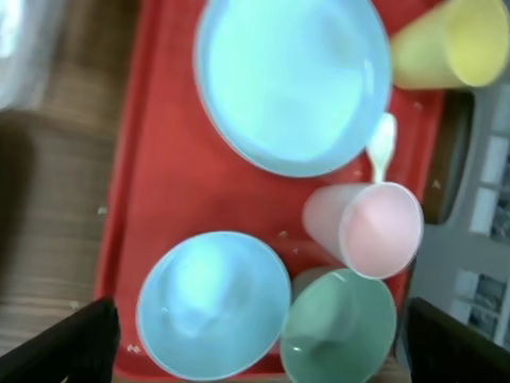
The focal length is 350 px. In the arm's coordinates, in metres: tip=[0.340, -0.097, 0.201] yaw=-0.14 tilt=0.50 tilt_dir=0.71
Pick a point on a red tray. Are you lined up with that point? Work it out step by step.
Red tray: pixel (189, 190)
Where the gripper would land: (178, 211)
Gap right in the picture ≈ 0.009 m
Gap up in the picture ≈ 0.016 m
Picture right, in the arm's axes = (cos(yaw), sin(yaw)) = (cos(-0.14), sin(-0.14)) = (0.990, -0.140)
Picture up, in the arm's axes = (-sin(yaw), cos(yaw)) = (0.140, 0.990)
Move = gap right · picture right + gap up · picture up = 0.009 · (0.990, -0.140) + 0.016 · (0.140, 0.990) = (0.011, 0.015) m
Goal = tip + move = (0.340, -0.097) + (0.011, 0.015) = (0.351, -0.082) m
Distance to move = √(0.011² + 0.015²) = 0.019 m
Lined up (within 0.02 m)? 0.019 < 0.02, so yes
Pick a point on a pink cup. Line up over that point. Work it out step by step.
Pink cup: pixel (363, 217)
Where the gripper would land: (178, 211)
Gap right in the picture ≈ 0.161 m
Gap up in the picture ≈ -0.008 m
Picture right, in the arm's axes = (cos(yaw), sin(yaw)) = (cos(-0.14), sin(-0.14)) = (0.990, -0.140)
Picture up, in the arm's axes = (-sin(yaw), cos(yaw)) = (0.140, 0.990)
Move = gap right · picture right + gap up · picture up = 0.161 · (0.990, -0.140) + (-0.008) · (0.140, 0.990) = (0.158, -0.030) m
Goal = tip + move = (0.340, -0.097) + (0.158, -0.030) = (0.498, -0.127) m
Distance to move = √(0.158² + (-0.030)²) = 0.161 m
Lined up to begin with (within 0.02 m)? 0.161 ≥ 0.02, so no
